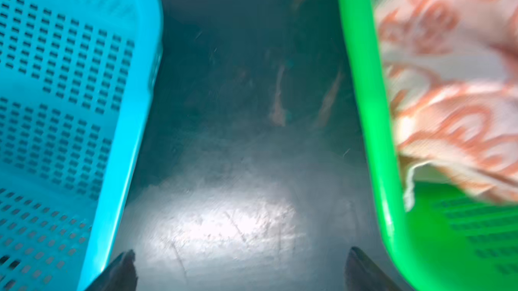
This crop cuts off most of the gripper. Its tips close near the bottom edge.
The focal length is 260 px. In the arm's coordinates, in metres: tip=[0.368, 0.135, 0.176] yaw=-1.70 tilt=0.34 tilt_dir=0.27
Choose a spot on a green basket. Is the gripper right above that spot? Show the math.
Green basket: pixel (506, 263)
Spot straight below the gripper: (253, 149)
Error right in the image ≈ 0.175 m
Error up in the image ≈ -0.051 m
Image right, in the arm's axes = (cos(yaw), sin(yaw)) = (cos(-1.70), sin(-1.70)) = (-0.129, -0.992)
Image up, in the arm's axes = (-sin(yaw), cos(yaw)) = (0.992, -0.129)
Move = error right · image right + error up · image up = 0.175 · (-0.129, -0.992) + (-0.051) · (0.992, -0.129) = (-0.073, -0.167) m
Target = tip + move = (0.368, 0.135) + (-0.073, -0.167) = (0.295, -0.032) m
Distance to move = √((-0.073)² + (-0.167)²) = 0.182 m
Lined up (within 0.02 m)? 0.182 ≥ 0.02, so no
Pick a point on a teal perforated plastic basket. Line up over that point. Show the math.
Teal perforated plastic basket: pixel (14, 15)
Spot straight below the gripper: (253, 149)
Error right in the image ≈ -0.230 m
Error up in the image ≈ 0.120 m
Image right, in the arm's axes = (cos(yaw), sin(yaw)) = (cos(-1.70), sin(-1.70)) = (-0.129, -0.992)
Image up, in the arm's axes = (-sin(yaw), cos(yaw)) = (0.992, -0.129)
Move = error right · image right + error up · image up = -0.230 · (-0.129, -0.992) + 0.120 · (0.992, -0.129) = (0.149, 0.213) m
Target = tip + move = (0.368, 0.135) + (0.149, 0.213) = (0.517, 0.348) m
Distance to move = √(0.149² + 0.213²) = 0.260 m
Already lined up (within 0.02 m)? 0.260 ≥ 0.02, so no
